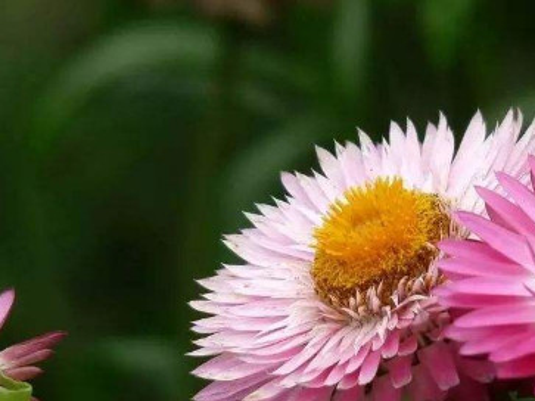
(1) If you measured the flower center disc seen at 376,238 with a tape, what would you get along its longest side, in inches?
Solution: Around 0.7 in
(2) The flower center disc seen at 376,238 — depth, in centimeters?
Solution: Around 31.6 cm
